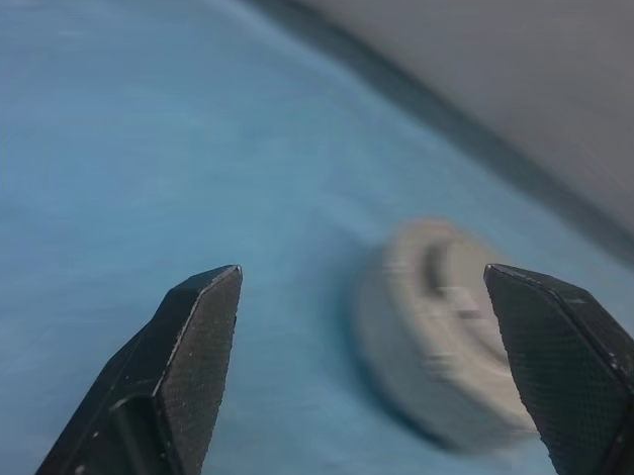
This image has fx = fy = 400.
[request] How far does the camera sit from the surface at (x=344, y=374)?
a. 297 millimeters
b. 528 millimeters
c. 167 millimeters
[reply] c.
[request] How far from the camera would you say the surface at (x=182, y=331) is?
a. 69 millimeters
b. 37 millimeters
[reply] a.
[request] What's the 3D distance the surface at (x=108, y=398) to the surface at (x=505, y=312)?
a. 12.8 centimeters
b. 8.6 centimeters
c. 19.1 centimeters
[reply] b.
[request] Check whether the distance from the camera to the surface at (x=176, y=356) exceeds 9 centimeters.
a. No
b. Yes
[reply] a.
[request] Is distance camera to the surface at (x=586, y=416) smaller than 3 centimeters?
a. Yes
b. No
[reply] b.
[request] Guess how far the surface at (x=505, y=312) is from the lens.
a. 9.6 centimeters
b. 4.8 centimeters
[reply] a.
